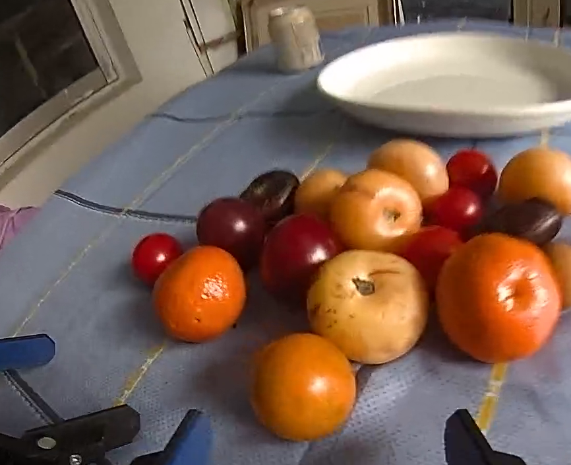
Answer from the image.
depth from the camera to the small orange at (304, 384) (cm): 12.7
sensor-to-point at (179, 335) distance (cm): 18.4
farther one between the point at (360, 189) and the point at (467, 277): point at (360, 189)
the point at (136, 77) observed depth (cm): 138.7
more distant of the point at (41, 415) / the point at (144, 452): point at (41, 415)
